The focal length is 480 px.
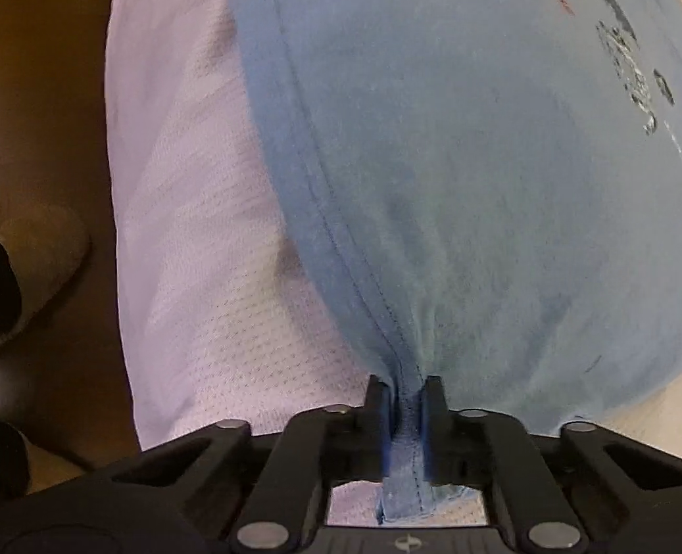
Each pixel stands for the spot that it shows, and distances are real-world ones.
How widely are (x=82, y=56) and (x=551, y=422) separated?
0.955m

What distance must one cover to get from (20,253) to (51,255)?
5.9cm

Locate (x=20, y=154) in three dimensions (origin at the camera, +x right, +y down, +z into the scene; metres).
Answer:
(-0.553, -0.204, 0.691)

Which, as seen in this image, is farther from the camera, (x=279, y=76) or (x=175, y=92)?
(x=175, y=92)

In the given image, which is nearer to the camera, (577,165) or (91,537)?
(91,537)

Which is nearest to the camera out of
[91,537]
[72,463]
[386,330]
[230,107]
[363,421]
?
[91,537]

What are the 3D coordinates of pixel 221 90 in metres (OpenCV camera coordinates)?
(-0.048, -0.072, 0.179)

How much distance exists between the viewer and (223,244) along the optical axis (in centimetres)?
16.9

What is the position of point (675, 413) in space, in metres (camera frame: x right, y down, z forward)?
(0.217, 0.092, 0.262)

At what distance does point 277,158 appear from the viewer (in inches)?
5.39

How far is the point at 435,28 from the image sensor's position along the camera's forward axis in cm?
18.3

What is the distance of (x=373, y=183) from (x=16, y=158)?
2.632ft

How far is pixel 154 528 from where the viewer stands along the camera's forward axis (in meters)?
0.057

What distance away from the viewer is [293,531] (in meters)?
0.059

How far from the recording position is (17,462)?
46.0 centimetres

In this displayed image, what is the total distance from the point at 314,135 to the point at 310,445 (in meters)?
0.091

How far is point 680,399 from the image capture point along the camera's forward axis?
10.53 inches

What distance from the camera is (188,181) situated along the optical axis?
179 mm

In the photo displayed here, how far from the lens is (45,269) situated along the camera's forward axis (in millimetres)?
583

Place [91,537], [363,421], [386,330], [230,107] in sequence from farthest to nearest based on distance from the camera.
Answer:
[230,107] > [386,330] > [363,421] > [91,537]

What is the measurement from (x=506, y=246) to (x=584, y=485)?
122mm

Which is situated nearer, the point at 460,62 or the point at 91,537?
the point at 91,537
